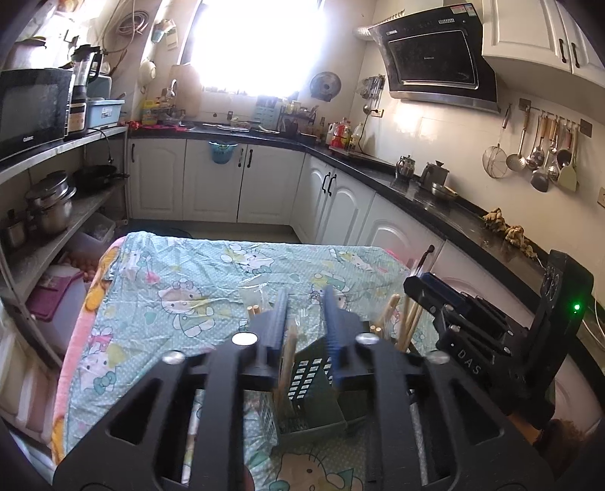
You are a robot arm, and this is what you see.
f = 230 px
[request] Between the dark green perforated utensil basket located at <315, 393> and the cartoon-print tablecloth located at <182, 287>, how far is it (cm)? Reply in plain English.
[reply] A straight line from the cartoon-print tablecloth located at <182, 287> to the dark green perforated utensil basket located at <315, 393> would be 29.9cm long.
[request] Order the cartoon-print tablecloth located at <182, 287> and point <354, 399> by distance to the camera: which is closest? Reply in plain English.
[reply] Depth-wise, of the cartoon-print tablecloth located at <182, 287> and point <354, 399>, the nearer is point <354, 399>.
[request] Next: point <293, 87> or the dark green perforated utensil basket located at <315, 393>, which is closer to the camera? Reply in plain English.
[reply] Measured from the camera, the closer of point <293, 87> and the dark green perforated utensil basket located at <315, 393> is the dark green perforated utensil basket located at <315, 393>.
[request] Between point <372, 352> and point <222, 149>, which is further from where the shot was taken? Reply in plain English.
[reply] Depth comparison of point <222, 149> and point <372, 352>: the farther is point <222, 149>.
[request] In the actual world, point <293, 87> is how far from point <204, 241> (cm)? Reply in plain English.
[reply] The segment joining point <293, 87> and point <204, 241> has a length of 186.5cm.
[request] Report the point-to-point distance between point <222, 149> and point <202, 260>. Answer in cm. Reply in plain English.
[reply] The distance from point <222, 149> to point <202, 260> is 105.1cm.
[request] Could you estimate how far point <105, 178> is from the camera (cm)? Reply in plain English.
[reply] Relative to the camera, point <105, 178> sits at a depth of 95.3cm.
[request] depth from camera for point <202, 260>
Answer in cm. Reply in plain English.
[reply] The camera depth at point <202, 260> is 46.8cm.
